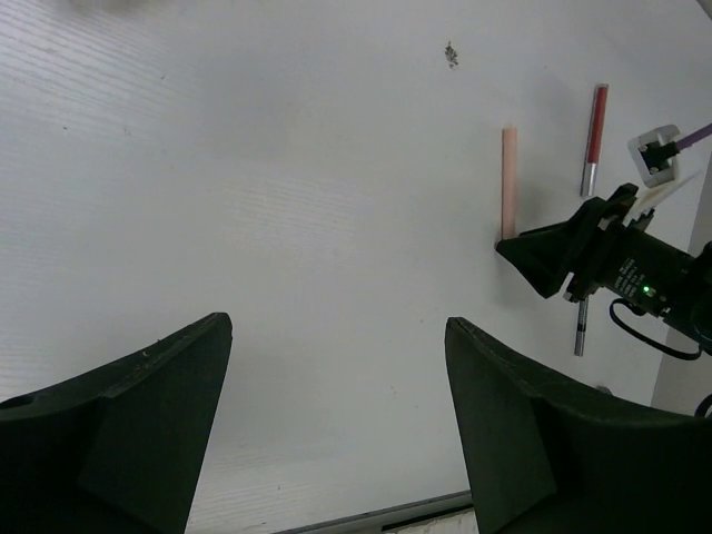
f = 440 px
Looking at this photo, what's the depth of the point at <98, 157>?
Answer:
around 25.3 centimeters
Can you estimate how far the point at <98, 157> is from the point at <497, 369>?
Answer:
around 25.6 centimeters
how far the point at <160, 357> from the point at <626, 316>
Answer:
around 71.3 centimeters
